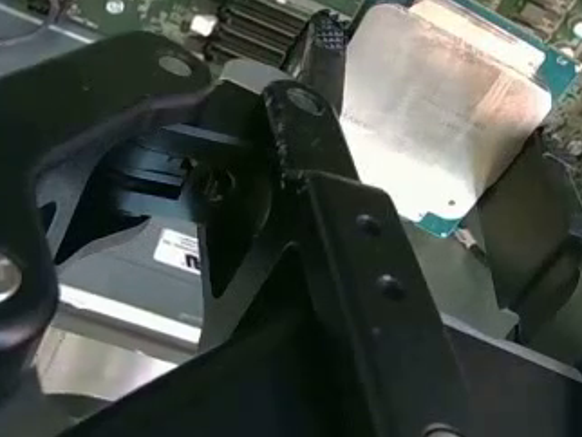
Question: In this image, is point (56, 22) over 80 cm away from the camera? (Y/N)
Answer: N

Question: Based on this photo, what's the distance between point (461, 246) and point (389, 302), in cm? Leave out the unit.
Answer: 26.5

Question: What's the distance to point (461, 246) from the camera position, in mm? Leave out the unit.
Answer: 332

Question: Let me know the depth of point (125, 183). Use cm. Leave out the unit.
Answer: 10.4

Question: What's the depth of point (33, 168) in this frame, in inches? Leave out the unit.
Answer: 3.0

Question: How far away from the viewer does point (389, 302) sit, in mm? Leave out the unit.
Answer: 77

